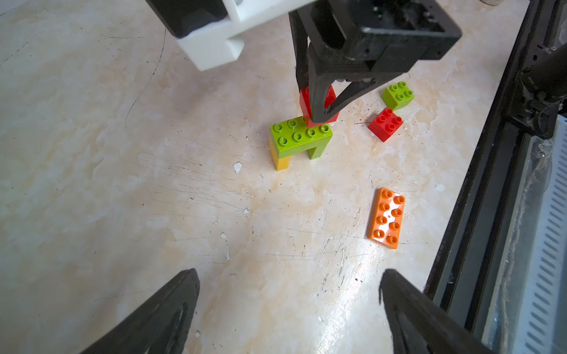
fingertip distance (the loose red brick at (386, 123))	25.3 cm
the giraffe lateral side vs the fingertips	Right
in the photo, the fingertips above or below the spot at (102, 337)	Above
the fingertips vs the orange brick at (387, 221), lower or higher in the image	Lower
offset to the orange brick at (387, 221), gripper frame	Right 12.1 cm, down 7.0 cm, forward 12.2 cm
